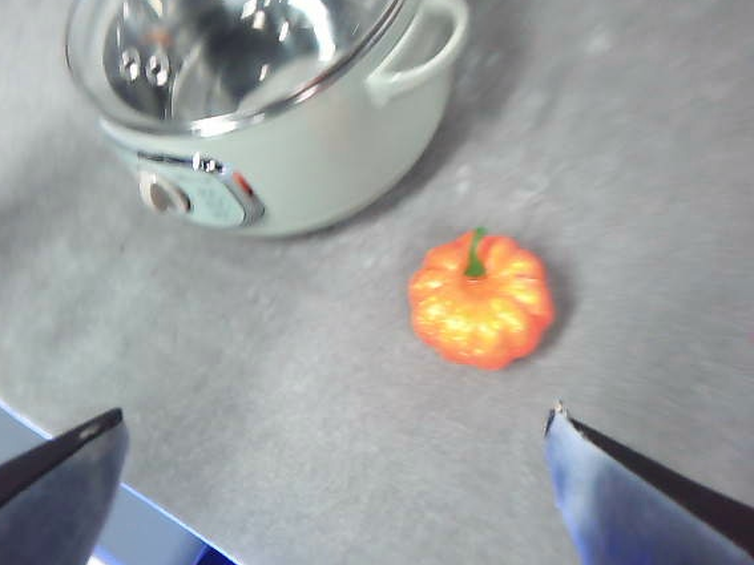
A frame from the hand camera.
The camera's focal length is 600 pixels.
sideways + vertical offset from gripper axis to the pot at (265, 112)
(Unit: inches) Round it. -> Aligning the claw with the pot at (265, 112) in gripper coordinates takes 2in to the left and 2in up.
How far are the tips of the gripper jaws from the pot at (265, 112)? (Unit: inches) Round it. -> It measures 9in.
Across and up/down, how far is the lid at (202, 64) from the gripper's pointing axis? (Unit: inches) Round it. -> The alignment correction needed for the lid at (202, 64) in gripper coordinates is 4in to the left and 3in up.
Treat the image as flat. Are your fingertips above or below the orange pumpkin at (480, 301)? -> The fingertips appear below the orange pumpkin at (480, 301) in the image.
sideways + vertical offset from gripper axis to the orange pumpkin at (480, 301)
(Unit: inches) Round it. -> Move the gripper 3in to the right and 2in down.
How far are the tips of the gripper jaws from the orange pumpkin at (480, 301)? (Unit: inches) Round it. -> It measures 9in.
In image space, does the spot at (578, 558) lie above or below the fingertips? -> In the image, the spot at (578, 558) is below the fingertips.
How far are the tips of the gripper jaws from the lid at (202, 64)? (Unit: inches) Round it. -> It measures 17in.
